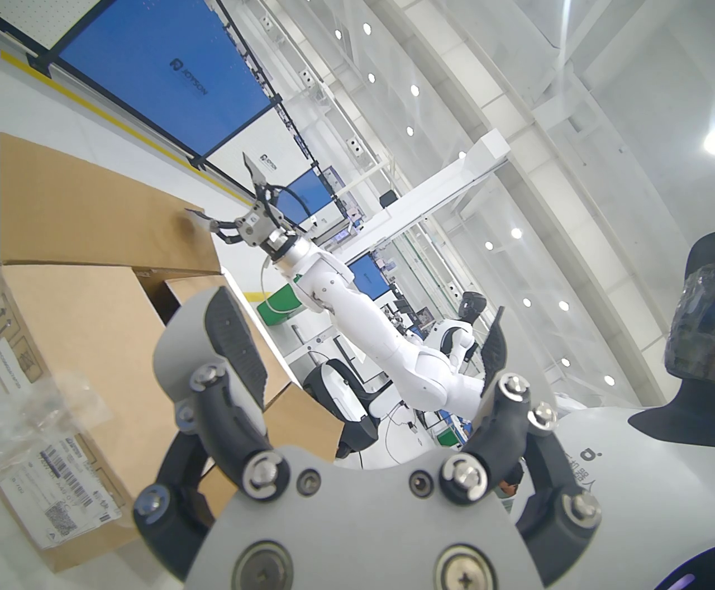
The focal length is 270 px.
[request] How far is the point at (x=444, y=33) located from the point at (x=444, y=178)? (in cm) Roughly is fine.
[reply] Close to 216 centimeters.
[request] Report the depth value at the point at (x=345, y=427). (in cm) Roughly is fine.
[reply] Roughly 188 centimeters from the viewpoint.
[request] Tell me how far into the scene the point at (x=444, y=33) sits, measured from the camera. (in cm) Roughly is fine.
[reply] Its depth is about 387 centimeters.
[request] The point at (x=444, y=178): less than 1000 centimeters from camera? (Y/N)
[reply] Y
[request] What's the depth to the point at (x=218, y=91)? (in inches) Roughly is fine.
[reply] Maybe 84 inches.
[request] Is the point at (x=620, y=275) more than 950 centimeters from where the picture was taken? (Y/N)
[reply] N
